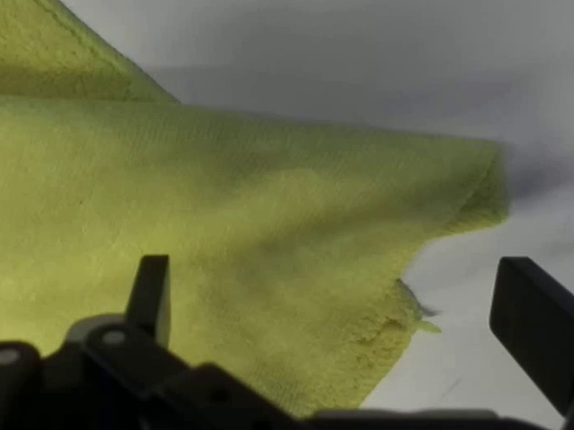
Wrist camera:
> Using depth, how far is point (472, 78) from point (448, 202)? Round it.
4 cm
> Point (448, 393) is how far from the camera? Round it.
22 cm
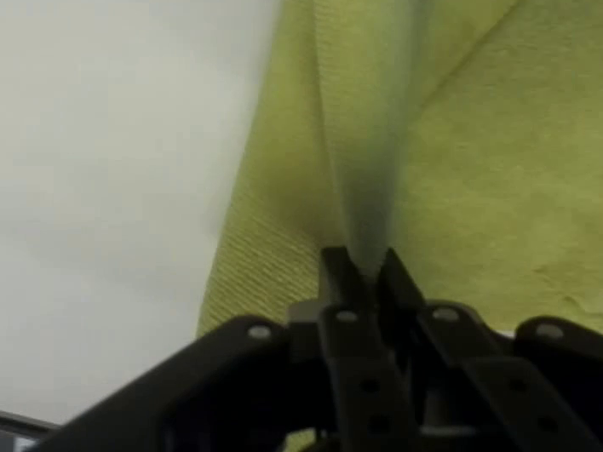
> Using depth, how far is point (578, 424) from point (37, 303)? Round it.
22 cm
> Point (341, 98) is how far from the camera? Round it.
15 cm
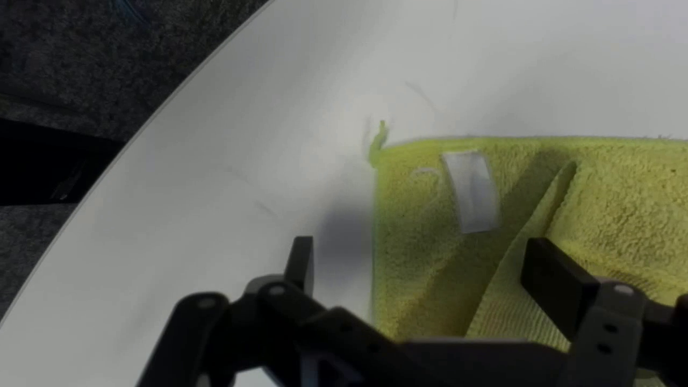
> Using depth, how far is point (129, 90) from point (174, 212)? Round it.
93 cm
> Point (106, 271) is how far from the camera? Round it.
20 cm
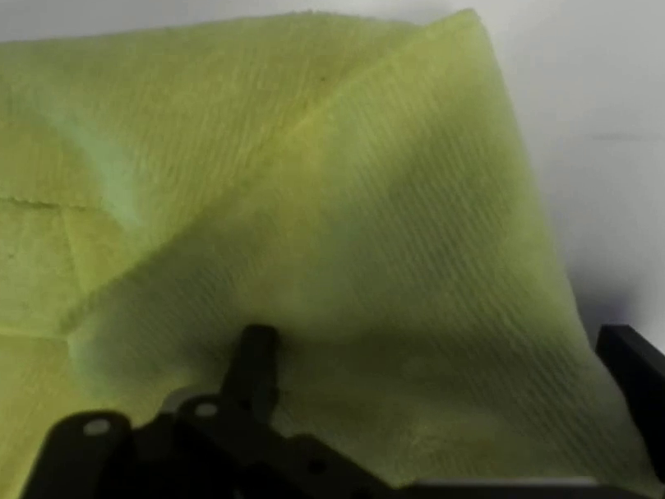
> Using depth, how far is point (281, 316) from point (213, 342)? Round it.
2 cm
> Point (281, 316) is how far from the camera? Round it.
15 cm
